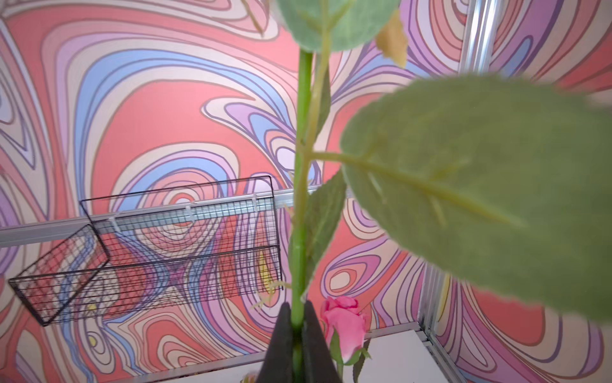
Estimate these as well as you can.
Give the 3D distance separating pixel 133,49 and pixel 526,321.
=> 84.7 centimetres
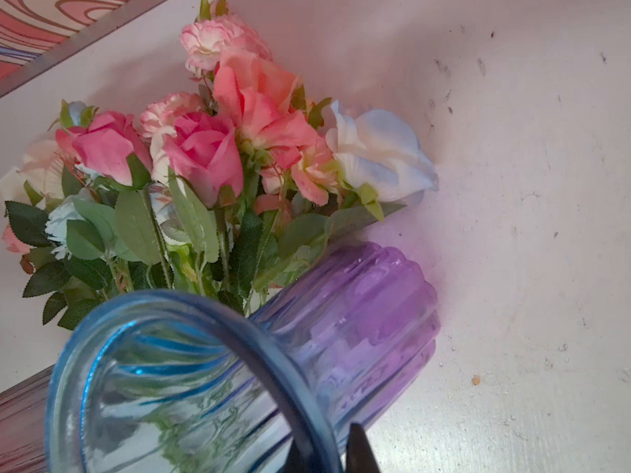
Give the 3D distance separating pixel 19,64 and pixel 601,44.
=> 65.7 centimetres
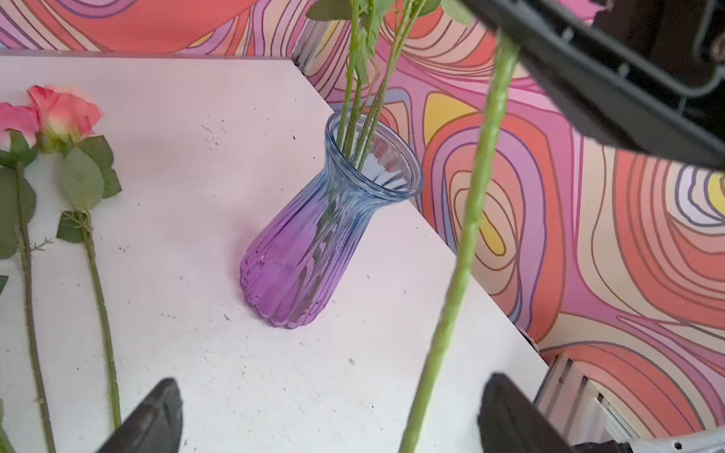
Give the 3D distance separating pixel 199,424 and pixel 677,99.
=> 39.9 centimetres
